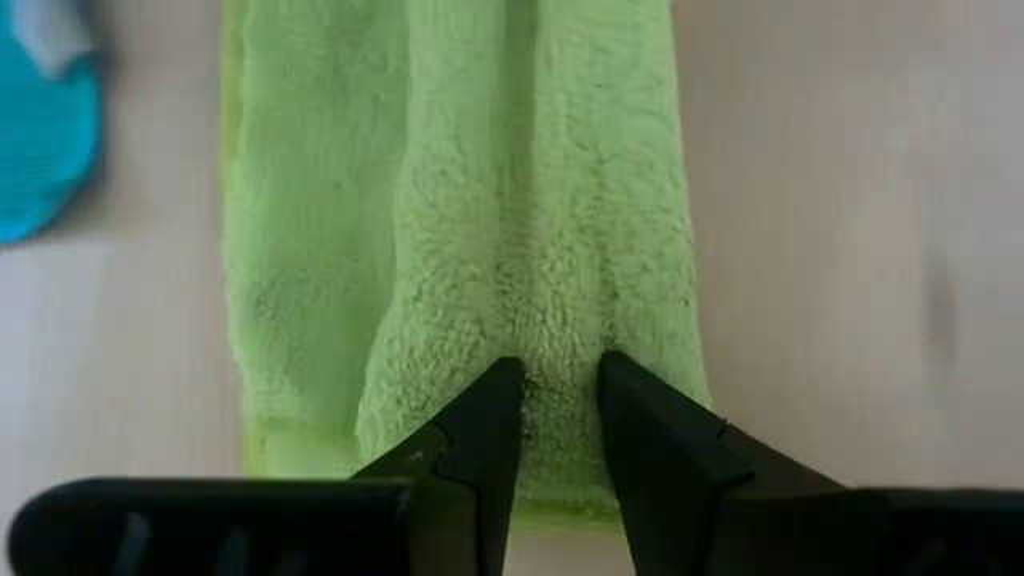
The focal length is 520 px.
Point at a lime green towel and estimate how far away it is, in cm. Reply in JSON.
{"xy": [559, 360], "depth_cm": 10.4}
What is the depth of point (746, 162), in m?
0.106
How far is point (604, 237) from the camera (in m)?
0.104
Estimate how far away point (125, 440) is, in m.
0.123
